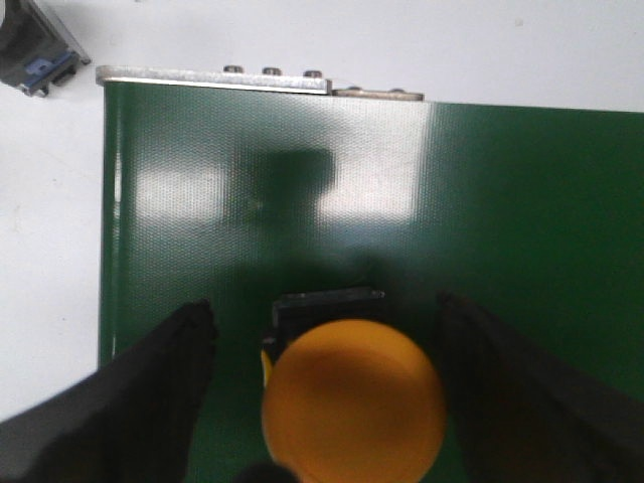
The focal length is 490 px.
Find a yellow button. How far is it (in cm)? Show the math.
Position in the image: (354, 405)
Endpoints: (263, 400), (443, 400)
Size in pixels = 443 - 263 = 180 px
Real size ~ 4.0 cm
Depth = focal length * real size / size in pixels = 490 * 4.0 / 180 = 10.9 cm
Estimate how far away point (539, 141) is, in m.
0.18
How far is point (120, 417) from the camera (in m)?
0.08
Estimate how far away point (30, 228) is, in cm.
23.4
